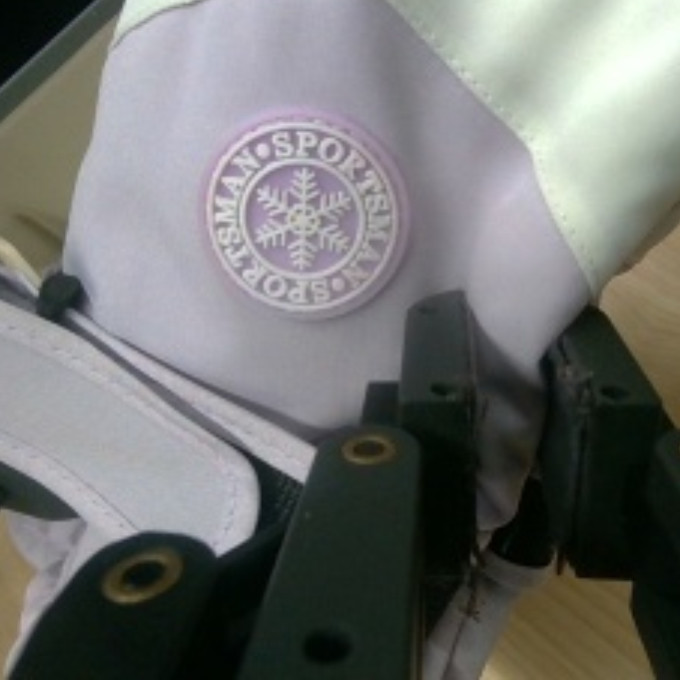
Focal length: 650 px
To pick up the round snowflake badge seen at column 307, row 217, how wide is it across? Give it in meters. about 0.028 m
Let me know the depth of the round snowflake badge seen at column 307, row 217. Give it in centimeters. about 9.4 cm
